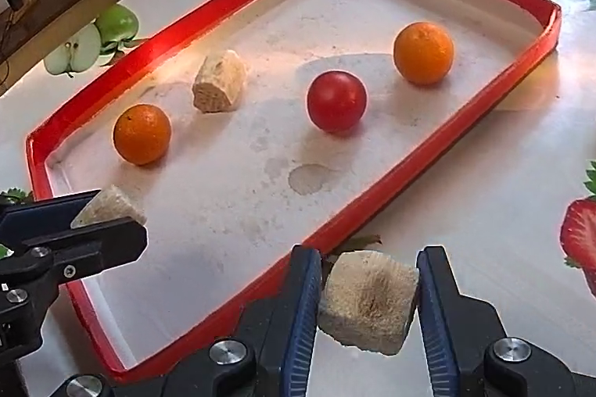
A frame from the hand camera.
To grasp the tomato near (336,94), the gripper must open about 1.2 inches.
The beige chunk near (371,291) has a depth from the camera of 4.3 inches.
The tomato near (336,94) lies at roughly 9.6 inches from the camera.
